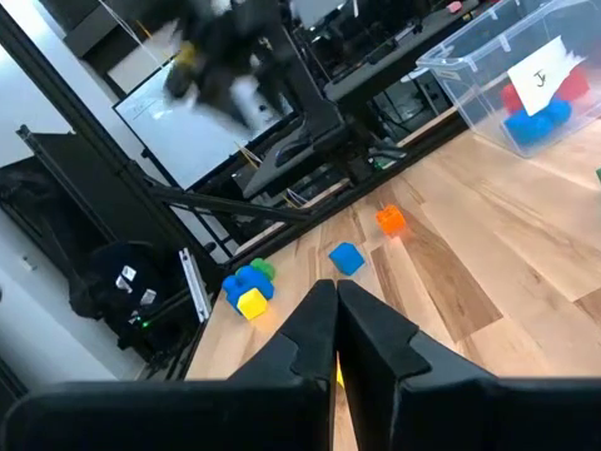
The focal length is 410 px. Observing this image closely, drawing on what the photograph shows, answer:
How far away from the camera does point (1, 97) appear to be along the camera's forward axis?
2.802 m

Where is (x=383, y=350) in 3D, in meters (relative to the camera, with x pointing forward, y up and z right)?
(0.068, -0.021, 0.014)

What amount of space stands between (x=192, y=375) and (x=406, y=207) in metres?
0.389

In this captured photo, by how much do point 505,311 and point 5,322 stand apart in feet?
9.320

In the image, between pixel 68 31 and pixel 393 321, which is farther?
pixel 68 31

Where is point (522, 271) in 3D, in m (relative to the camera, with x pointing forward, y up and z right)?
(0.344, -0.039, 0.189)

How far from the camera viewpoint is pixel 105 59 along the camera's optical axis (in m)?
3.422

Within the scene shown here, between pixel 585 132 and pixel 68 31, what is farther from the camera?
pixel 68 31

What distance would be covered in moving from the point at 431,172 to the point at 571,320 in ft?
1.324

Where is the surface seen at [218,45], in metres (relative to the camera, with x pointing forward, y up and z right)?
(0.472, 0.209, -0.095)

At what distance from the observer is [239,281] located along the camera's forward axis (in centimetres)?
61.7

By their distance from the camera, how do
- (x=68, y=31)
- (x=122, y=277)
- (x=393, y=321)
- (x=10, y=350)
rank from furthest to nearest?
(x=68, y=31), (x=10, y=350), (x=122, y=277), (x=393, y=321)

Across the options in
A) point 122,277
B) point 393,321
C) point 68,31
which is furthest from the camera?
point 68,31

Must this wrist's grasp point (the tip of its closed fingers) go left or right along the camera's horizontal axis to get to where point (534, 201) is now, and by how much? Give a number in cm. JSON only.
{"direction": "right", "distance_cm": 23.0}

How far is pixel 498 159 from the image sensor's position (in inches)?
21.16

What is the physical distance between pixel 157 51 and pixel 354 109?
2865mm

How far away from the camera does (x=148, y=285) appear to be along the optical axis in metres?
2.033

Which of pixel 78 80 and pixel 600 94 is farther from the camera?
pixel 78 80

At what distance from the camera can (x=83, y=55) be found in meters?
3.432

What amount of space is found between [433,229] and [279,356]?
461 millimetres

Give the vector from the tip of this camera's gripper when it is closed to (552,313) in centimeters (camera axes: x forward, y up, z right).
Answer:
(18.1, -4.5, 17.1)

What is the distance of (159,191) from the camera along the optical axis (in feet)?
2.449

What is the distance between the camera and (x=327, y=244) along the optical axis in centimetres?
66.2

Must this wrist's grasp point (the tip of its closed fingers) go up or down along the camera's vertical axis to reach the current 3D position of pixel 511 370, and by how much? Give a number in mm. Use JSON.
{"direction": "down", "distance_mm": 79}

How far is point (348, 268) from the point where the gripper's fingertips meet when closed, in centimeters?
42.5

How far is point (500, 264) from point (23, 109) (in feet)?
11.243

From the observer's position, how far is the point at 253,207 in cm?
77.9
